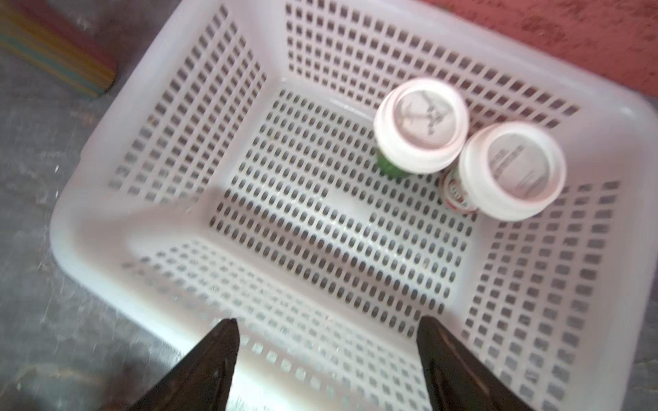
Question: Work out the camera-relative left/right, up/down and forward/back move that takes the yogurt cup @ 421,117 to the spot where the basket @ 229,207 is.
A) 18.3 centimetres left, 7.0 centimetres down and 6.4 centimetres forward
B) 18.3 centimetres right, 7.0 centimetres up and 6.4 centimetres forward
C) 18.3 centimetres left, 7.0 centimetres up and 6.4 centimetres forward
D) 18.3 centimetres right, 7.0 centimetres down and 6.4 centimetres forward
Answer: A

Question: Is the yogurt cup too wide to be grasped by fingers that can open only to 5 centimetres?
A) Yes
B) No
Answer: A

